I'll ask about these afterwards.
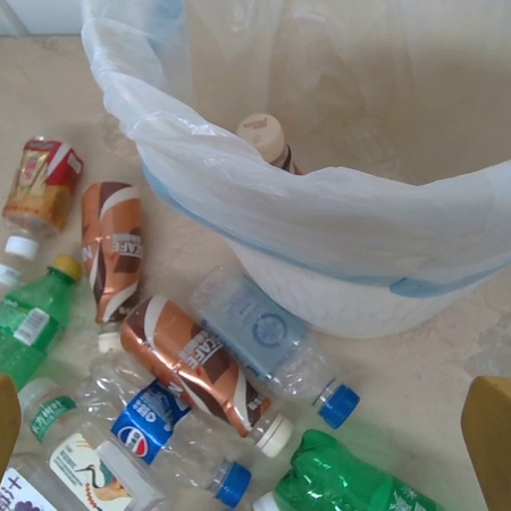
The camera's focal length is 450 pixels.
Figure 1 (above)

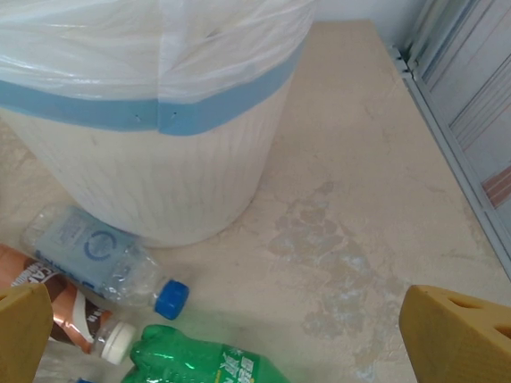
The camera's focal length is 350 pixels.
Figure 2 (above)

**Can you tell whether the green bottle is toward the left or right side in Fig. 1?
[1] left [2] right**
[1]

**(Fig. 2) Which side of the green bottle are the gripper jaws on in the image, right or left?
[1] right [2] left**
[1]

